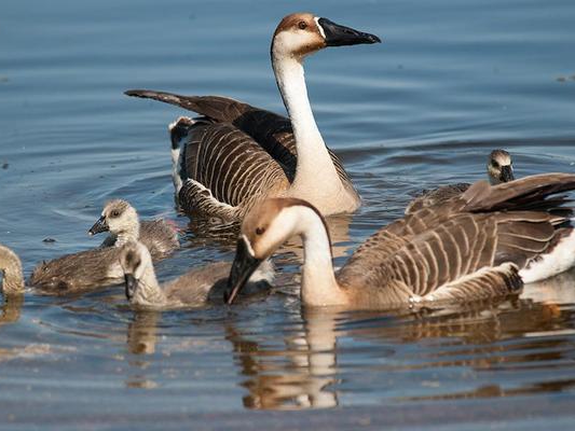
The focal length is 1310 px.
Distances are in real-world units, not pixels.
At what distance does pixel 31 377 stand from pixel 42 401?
1.68ft

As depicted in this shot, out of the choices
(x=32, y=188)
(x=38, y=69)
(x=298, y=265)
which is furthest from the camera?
(x=38, y=69)

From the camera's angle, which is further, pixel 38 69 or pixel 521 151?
pixel 38 69

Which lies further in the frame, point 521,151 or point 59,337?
point 521,151

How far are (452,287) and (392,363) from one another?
169cm

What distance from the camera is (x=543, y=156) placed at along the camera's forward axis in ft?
48.8

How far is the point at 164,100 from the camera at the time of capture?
48.5 feet

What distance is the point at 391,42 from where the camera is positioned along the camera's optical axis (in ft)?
59.5

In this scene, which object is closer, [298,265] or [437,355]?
[437,355]

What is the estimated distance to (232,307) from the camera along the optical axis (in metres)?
10.4

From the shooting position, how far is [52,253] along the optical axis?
40.5 feet

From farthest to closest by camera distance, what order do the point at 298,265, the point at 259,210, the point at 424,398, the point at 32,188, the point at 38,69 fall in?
1. the point at 38,69
2. the point at 32,188
3. the point at 298,265
4. the point at 259,210
5. the point at 424,398

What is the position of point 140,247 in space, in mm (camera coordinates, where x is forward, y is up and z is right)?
(10376, -253, -1164)

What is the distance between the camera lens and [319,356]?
909 cm

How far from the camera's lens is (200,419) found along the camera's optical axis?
26.2 ft

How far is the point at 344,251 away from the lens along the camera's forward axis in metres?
12.2

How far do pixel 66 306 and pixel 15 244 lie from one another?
210 cm

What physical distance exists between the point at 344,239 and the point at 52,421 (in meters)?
5.11

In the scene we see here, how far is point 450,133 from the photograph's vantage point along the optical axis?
15.7 metres

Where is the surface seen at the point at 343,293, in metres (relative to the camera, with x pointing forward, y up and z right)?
(10.09, -0.60, 0.43)

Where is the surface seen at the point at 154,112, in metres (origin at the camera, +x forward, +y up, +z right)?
(17.44, 1.37, -1.77)

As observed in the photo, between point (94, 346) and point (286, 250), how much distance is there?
128 inches

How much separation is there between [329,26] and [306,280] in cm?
392
